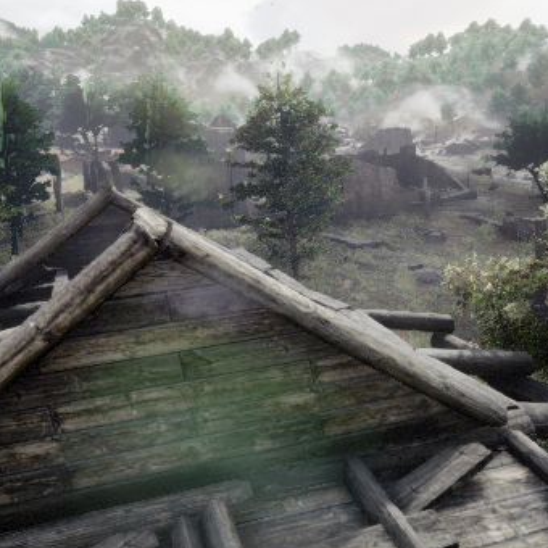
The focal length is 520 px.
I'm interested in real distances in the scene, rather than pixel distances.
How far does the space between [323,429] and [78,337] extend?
10.4 feet

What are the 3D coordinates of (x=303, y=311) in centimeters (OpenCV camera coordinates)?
(30, 42, 612)

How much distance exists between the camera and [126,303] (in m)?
5.39

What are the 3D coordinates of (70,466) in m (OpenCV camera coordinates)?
(-2.26, 2.11, 5.59)

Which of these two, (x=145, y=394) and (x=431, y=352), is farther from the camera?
(x=431, y=352)

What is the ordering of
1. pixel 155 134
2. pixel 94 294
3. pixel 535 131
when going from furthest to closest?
pixel 535 131 > pixel 155 134 > pixel 94 294

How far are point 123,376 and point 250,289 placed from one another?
1.69 meters

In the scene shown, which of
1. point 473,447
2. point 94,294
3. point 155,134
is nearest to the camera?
point 94,294

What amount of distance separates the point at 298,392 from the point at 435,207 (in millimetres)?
49052

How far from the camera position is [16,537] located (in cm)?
532

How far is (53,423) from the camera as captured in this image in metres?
5.41

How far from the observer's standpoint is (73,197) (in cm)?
5228

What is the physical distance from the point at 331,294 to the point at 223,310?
72.6ft

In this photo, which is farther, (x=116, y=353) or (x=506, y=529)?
(x=506, y=529)

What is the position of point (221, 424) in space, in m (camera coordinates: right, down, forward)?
(-0.65, 1.73, 6.13)

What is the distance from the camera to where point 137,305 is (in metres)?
5.44

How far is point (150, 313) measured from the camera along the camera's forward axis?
5517mm

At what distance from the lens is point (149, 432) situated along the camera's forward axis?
5.83m

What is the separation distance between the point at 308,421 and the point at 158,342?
84.0 inches

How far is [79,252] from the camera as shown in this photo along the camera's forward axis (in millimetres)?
18224

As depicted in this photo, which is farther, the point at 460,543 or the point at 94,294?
the point at 460,543

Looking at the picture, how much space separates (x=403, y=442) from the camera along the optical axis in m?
7.08

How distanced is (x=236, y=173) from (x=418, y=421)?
3789 centimetres
